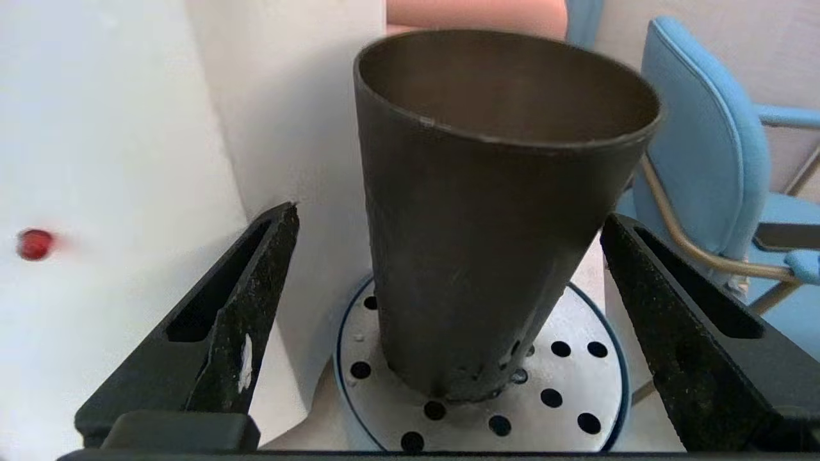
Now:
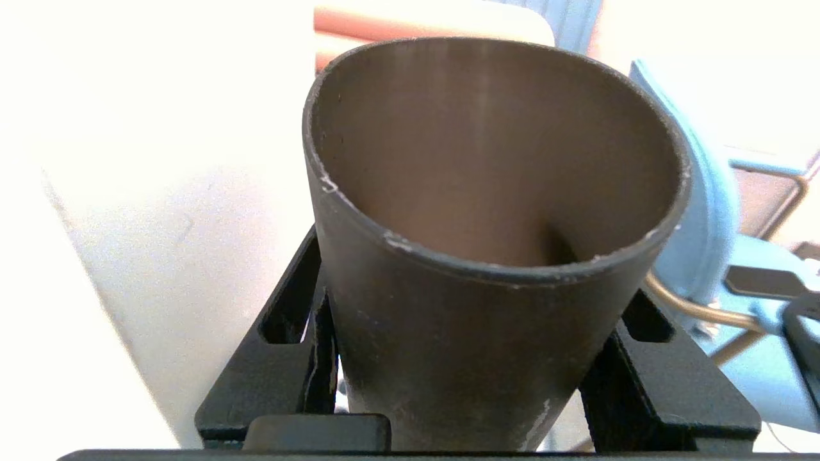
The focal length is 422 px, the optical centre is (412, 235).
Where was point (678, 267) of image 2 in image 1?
[709, 224]
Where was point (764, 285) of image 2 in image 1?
[795, 240]
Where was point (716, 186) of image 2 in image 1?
[746, 139]
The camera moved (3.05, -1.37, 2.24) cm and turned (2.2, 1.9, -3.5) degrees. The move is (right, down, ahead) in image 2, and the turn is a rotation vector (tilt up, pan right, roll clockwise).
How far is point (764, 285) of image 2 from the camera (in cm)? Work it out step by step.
Same point in image 1: (795, 240)
Lens distortion: small
Without the rotation = (795, 240) rotated by (-2.2, -1.9, 3.5) degrees = (770, 278)
Disparity in y = 278 − 285 = -7 px, too small to triangulate
Estimated depth ≈ 93.5 cm
